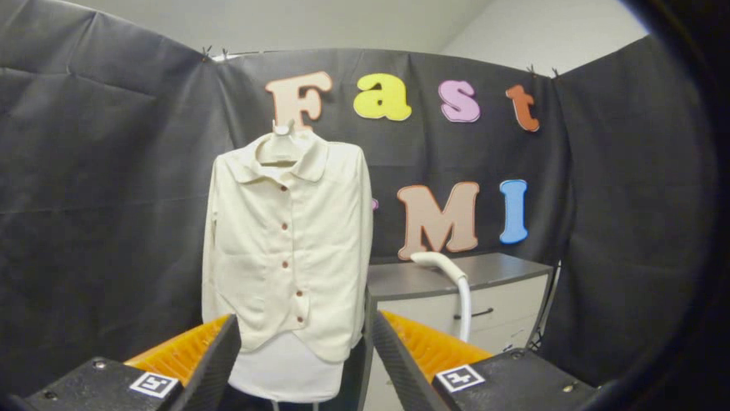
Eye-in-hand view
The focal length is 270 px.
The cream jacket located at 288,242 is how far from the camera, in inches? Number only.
24
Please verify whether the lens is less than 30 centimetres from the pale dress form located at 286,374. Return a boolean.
False
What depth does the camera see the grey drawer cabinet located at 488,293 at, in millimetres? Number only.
602
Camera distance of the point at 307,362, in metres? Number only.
0.56
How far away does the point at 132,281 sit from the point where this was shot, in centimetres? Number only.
51
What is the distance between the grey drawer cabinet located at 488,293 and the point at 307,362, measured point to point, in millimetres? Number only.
483
